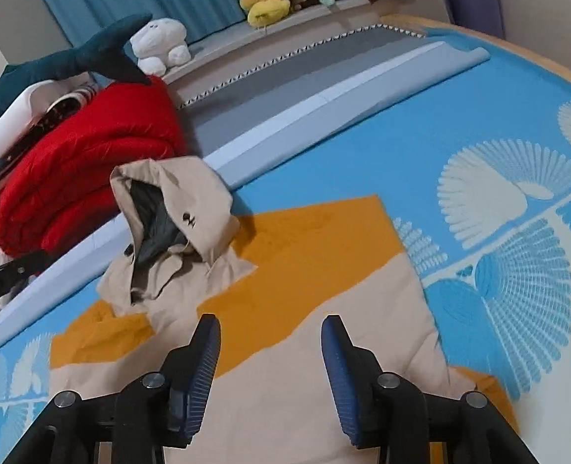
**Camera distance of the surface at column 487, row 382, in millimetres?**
200

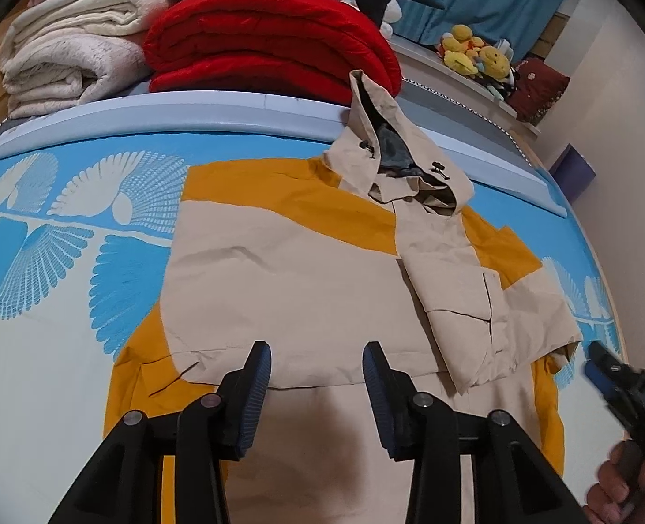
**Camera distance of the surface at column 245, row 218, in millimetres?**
278

